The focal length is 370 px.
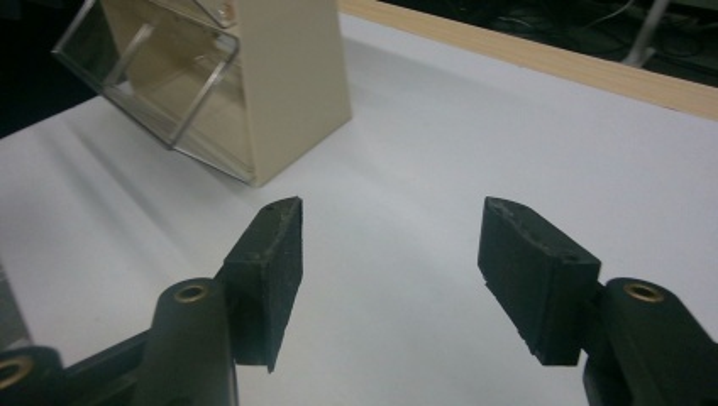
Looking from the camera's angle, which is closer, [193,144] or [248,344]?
[248,344]

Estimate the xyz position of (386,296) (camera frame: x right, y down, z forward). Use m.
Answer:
(0.019, 0.064, 0.248)

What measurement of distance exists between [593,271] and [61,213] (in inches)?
16.38

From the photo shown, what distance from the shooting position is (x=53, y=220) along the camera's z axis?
1.087 ft

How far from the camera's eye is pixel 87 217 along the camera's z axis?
330 mm

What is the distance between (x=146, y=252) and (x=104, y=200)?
9.2 cm

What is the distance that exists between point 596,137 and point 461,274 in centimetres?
19.2

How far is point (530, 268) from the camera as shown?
76 millimetres

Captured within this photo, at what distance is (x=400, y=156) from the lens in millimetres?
337

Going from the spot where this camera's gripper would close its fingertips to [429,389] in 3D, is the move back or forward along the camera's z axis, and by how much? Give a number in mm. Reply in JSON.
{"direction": "forward", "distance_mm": 96}

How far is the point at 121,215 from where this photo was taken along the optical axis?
0.33 meters

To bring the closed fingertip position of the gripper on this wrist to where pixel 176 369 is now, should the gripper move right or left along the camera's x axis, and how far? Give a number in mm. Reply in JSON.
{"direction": "left", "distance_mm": 35}

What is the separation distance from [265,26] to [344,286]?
193 mm

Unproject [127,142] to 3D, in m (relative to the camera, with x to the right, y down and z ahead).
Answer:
(-0.252, -0.065, 0.399)

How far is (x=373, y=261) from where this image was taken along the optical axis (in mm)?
268

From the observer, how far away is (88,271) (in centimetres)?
28.9

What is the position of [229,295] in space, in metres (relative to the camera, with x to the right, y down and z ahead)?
(-0.025, 0.018, 0.072)

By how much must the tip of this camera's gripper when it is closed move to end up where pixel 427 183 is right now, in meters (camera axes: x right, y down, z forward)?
(0.050, -0.023, 0.199)

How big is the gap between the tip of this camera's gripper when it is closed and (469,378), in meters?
0.15

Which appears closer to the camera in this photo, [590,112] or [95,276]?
[95,276]

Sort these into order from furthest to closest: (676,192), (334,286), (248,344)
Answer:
(676,192) > (334,286) > (248,344)

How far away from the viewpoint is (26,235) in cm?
32.2

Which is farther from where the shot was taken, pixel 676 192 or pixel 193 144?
pixel 193 144

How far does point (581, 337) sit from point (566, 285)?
11 millimetres

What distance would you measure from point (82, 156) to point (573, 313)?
472 millimetres

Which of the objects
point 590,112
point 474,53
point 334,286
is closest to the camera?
point 334,286

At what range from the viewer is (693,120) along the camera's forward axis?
32.6cm
